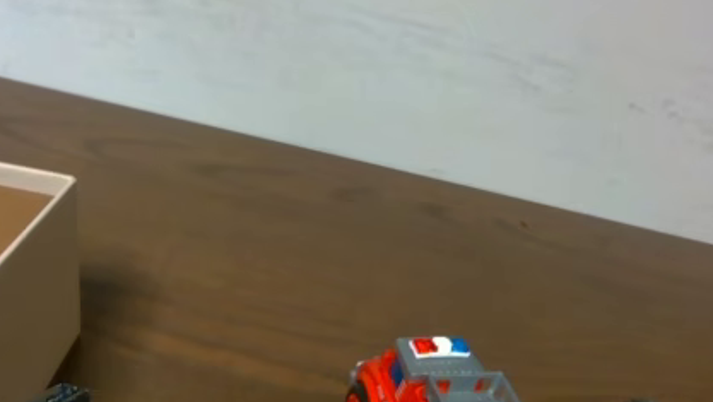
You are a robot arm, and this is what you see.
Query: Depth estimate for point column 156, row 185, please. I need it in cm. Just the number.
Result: 47.0
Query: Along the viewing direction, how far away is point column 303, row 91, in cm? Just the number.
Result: 57.3
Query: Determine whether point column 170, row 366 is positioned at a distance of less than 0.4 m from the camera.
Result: Yes
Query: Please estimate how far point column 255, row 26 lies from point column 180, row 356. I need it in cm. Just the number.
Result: 34.8
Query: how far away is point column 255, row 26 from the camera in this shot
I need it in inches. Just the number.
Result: 21.5
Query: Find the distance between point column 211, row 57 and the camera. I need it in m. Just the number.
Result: 0.563
